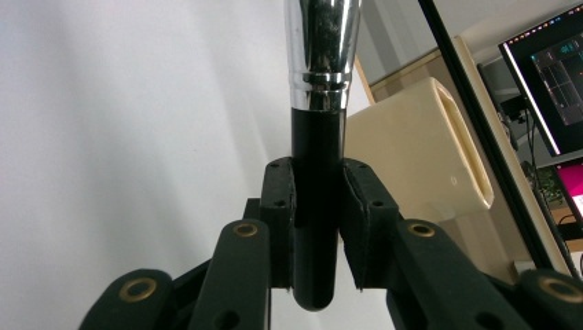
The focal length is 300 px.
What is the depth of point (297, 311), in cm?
18.3
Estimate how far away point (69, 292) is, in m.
0.104
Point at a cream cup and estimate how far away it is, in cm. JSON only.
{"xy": [418, 153], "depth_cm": 16.7}
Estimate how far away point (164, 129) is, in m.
0.156
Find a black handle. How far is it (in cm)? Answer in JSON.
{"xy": [316, 153], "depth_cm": 8.6}
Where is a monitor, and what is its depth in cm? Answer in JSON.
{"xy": [550, 76], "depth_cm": 132.3}
